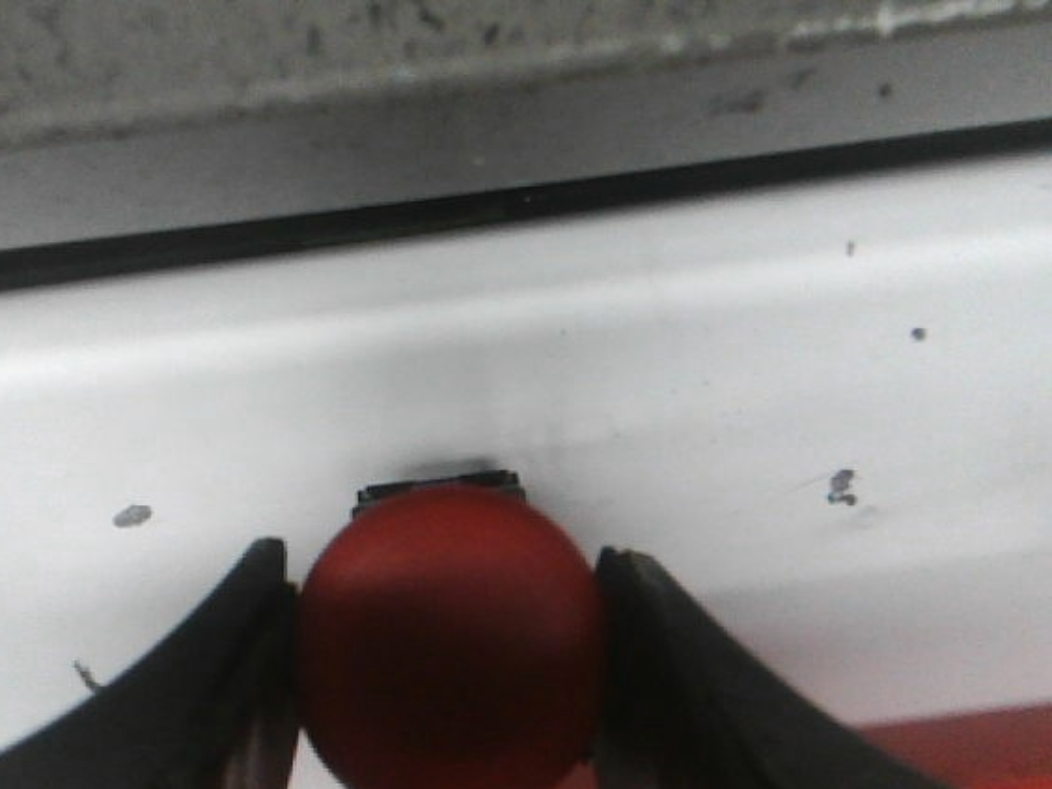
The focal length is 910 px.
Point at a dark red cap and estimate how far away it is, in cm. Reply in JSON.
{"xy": [444, 653], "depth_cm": 10.3}
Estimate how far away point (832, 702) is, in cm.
18.4
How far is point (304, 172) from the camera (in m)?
0.12
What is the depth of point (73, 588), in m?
0.19
